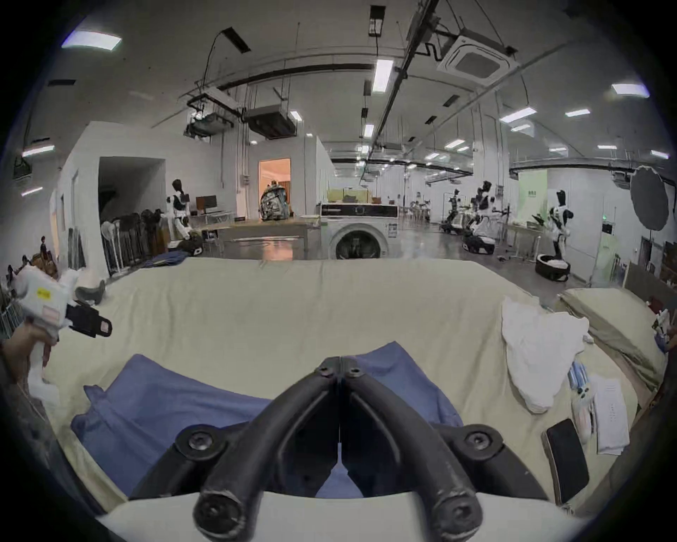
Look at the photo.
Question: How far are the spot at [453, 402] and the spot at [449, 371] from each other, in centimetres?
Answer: 7.3 cm

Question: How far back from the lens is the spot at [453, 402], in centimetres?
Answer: 24.8 cm

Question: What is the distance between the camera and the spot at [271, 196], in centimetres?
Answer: 141.7 cm

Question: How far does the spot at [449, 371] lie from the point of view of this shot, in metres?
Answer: 0.313 m

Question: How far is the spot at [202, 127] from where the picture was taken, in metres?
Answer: 3.818 m

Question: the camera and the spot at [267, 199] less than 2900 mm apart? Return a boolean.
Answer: true

